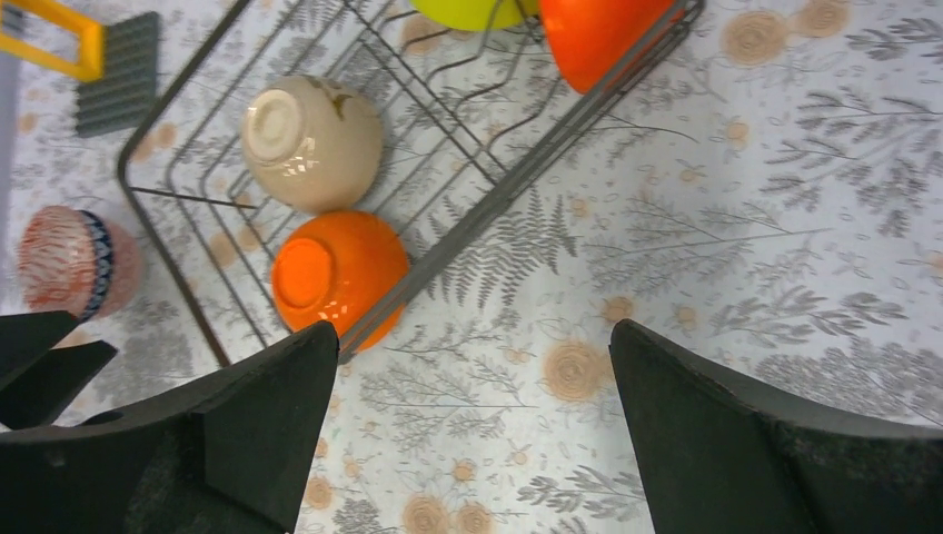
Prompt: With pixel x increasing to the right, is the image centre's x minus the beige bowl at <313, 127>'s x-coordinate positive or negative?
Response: Positive

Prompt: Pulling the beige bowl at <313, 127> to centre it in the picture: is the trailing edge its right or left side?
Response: Left

